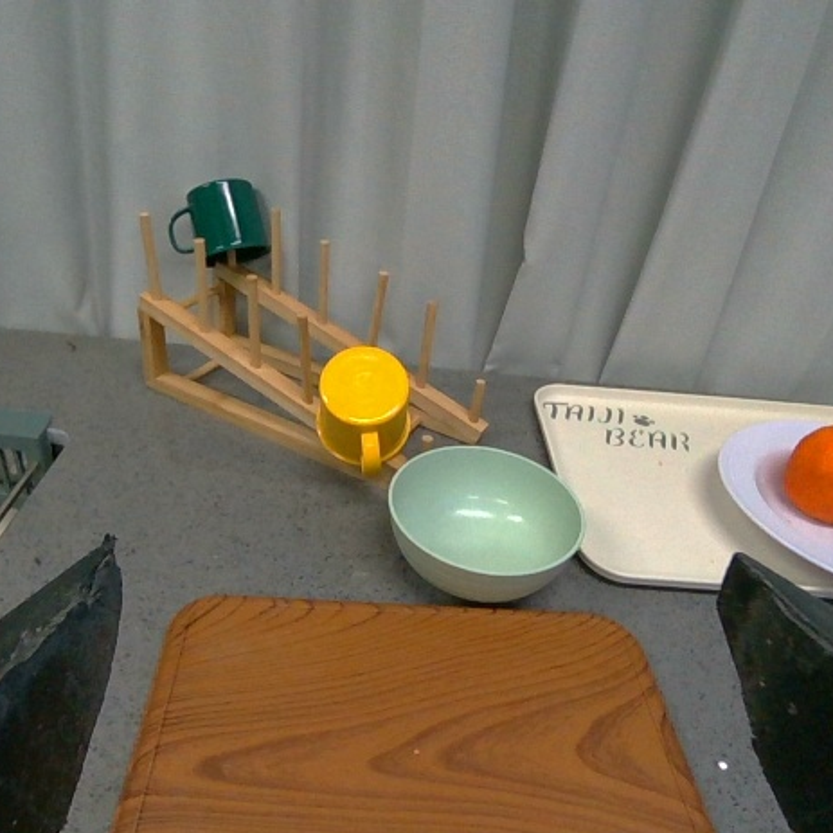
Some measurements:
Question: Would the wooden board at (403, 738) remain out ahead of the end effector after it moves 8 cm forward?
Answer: Yes

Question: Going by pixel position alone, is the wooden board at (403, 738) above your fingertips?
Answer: No

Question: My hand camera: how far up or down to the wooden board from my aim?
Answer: 27.1 cm down

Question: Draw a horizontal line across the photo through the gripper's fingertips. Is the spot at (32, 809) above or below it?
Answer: Below

